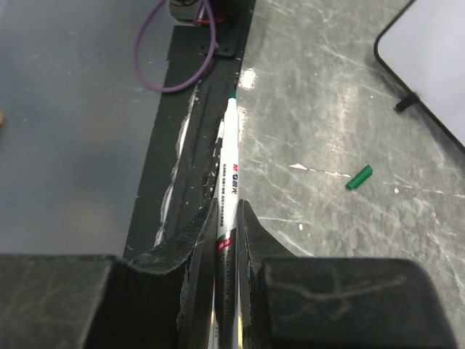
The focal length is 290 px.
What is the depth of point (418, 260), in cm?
38.0
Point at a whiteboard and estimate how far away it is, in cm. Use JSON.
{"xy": [420, 46], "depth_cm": 36.9}
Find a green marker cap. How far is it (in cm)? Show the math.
Location: (362, 176)
Edges: (348, 188), (371, 167)
Apparent size = √((371 - 348)² + (188 - 167)²) = 31 px
Real size ≈ 4.4 cm
Depth = focal length · real size / apparent size = 290 · 4.4 / 31 = 41.2 cm
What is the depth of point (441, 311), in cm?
3.1
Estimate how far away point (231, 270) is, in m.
0.122
